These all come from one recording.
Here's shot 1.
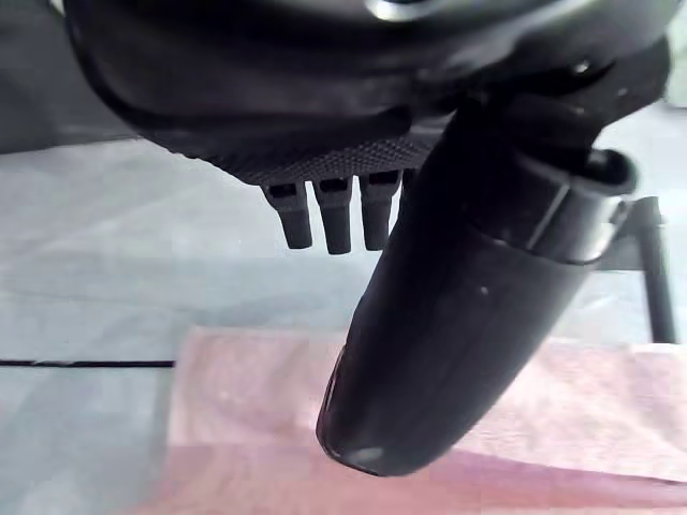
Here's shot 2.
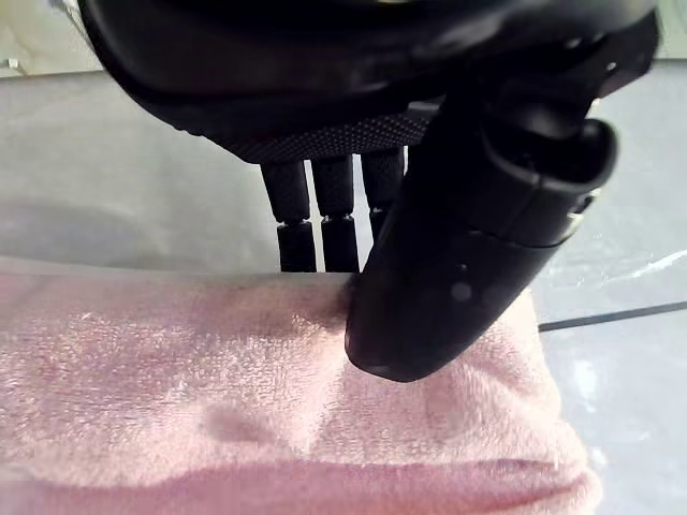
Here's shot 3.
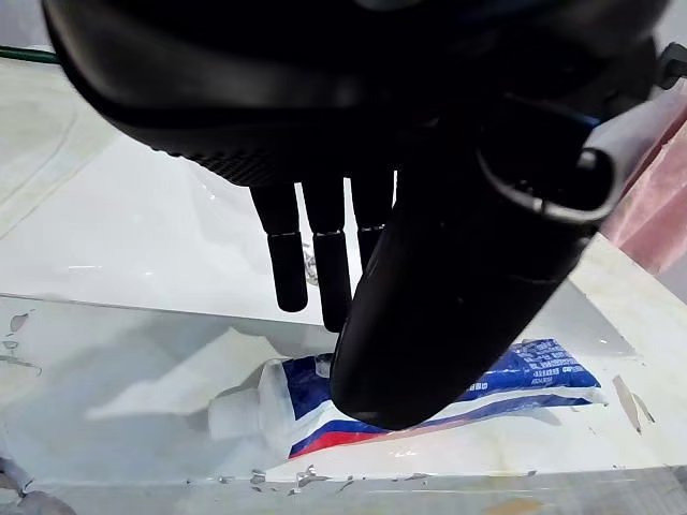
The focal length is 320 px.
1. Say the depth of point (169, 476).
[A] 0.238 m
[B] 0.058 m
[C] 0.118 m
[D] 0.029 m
C
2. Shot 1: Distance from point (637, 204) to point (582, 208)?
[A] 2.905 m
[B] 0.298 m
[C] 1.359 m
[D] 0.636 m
B
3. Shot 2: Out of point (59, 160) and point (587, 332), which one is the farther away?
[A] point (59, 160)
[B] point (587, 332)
B
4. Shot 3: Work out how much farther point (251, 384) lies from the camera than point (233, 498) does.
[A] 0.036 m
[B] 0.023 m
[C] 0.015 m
A
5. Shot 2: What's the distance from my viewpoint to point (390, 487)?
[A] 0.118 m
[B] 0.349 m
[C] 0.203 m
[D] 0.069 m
A
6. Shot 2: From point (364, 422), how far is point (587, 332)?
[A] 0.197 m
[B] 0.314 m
A
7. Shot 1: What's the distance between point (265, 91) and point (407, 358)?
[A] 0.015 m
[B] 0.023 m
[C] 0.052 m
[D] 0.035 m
C
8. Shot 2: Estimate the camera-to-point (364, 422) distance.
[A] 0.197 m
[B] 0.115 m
B
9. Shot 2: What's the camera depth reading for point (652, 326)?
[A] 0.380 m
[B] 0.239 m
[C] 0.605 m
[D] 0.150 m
B
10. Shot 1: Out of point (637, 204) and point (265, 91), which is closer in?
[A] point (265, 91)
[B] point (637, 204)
A
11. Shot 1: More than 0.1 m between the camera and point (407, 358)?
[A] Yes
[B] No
B
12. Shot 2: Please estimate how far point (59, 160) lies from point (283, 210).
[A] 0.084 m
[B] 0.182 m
B
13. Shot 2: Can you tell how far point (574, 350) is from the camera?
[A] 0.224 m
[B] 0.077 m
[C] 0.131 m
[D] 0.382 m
A
